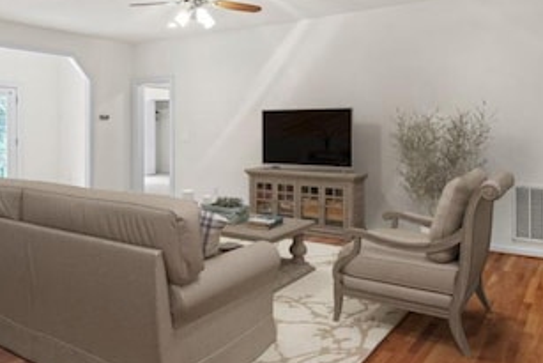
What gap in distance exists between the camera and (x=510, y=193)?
16.3 feet

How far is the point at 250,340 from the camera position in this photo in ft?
8.69

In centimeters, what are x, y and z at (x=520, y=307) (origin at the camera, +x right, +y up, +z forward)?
(173, -86, 359)

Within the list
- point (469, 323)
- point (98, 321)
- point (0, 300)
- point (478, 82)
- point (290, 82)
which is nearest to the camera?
point (98, 321)

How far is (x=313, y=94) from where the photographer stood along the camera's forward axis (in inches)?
236

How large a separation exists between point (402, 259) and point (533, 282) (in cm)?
178

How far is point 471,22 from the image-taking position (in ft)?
16.3

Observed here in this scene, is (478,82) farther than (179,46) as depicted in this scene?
No

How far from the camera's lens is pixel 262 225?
401 centimetres

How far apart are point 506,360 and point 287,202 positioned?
330cm

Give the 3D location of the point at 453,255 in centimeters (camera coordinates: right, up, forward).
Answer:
(105, -41, 292)

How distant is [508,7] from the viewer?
4782mm

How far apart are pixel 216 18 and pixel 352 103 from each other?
6.57ft

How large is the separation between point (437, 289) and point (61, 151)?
7528 mm

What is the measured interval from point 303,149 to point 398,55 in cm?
154

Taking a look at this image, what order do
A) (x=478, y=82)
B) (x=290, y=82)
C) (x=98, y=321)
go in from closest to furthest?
(x=98, y=321) → (x=478, y=82) → (x=290, y=82)

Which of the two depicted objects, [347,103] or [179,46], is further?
[179,46]

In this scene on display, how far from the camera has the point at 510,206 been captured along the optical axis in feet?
16.4

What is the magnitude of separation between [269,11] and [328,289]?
3.39 m

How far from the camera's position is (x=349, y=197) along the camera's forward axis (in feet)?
17.6

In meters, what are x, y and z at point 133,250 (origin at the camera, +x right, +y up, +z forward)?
(-0.60, -0.29, 2.07)

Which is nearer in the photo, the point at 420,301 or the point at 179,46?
the point at 420,301

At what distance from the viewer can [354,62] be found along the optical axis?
5.69 metres
